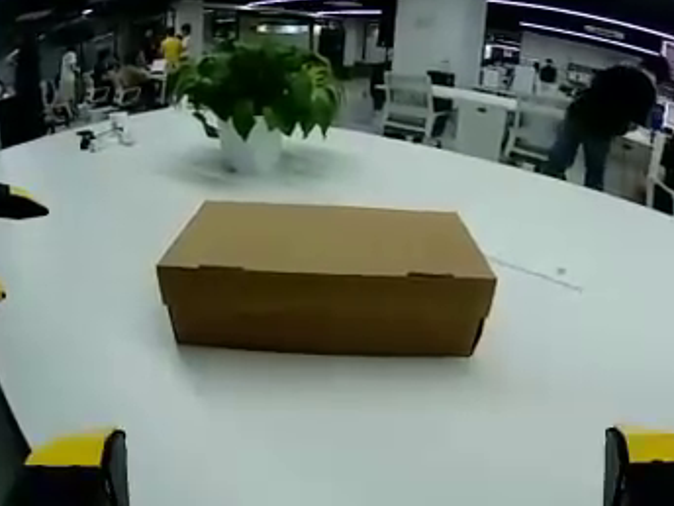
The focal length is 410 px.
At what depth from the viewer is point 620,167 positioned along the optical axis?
2399 mm

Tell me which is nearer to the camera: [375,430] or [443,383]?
[375,430]

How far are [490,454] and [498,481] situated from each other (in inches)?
1.06

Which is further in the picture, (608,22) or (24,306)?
(608,22)

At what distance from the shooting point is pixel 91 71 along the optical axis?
16.792 feet

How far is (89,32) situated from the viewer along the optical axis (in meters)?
4.911

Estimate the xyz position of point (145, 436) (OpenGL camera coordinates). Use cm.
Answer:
(-15.4, -14.4, -28.0)

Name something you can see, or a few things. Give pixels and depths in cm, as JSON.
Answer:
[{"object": "shoe box", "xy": [328, 277], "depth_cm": 34.1}, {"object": "potted plant", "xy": [253, 101], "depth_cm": 76.9}]

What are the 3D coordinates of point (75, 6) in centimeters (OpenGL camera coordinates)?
(-412.2, 376.8, -459.7)

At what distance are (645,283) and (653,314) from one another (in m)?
0.097

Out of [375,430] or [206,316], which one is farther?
[206,316]

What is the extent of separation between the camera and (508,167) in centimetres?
105.4

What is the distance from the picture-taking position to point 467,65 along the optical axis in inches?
200.16

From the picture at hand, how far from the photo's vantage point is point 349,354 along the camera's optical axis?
383 mm

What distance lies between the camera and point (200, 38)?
5898 mm

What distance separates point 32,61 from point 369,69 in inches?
181.42

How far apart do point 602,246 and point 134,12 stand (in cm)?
701.3

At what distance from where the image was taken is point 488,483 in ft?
0.828
